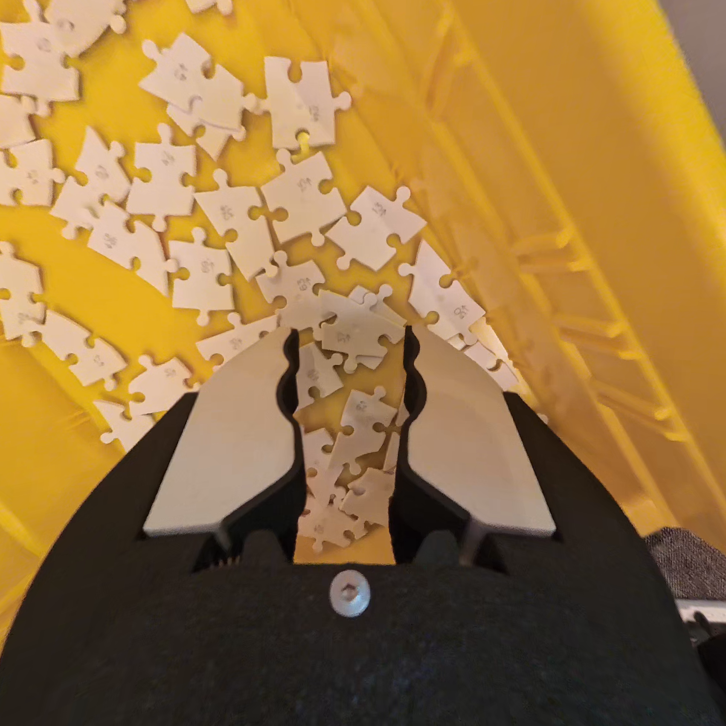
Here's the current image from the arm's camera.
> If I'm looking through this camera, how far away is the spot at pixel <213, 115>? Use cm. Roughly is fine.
13
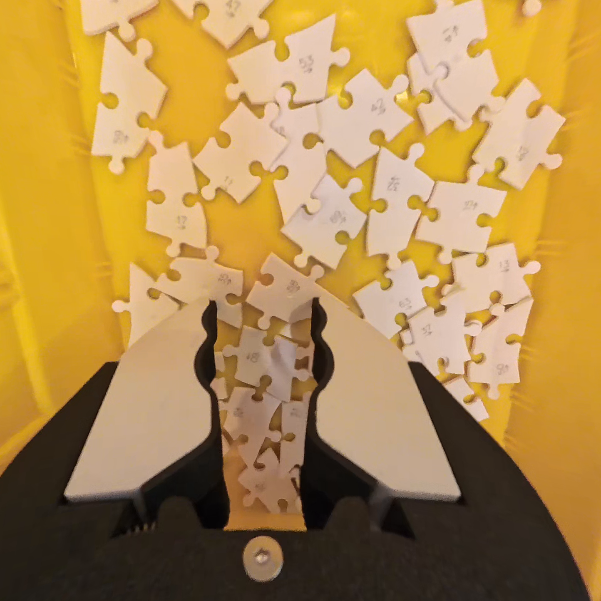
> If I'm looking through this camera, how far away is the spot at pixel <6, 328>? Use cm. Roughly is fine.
9
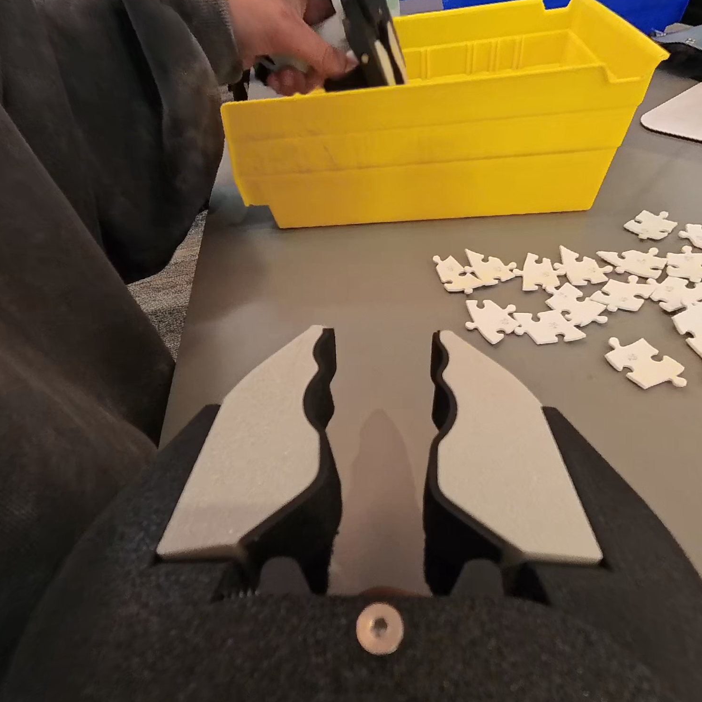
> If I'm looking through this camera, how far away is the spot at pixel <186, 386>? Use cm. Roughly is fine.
25
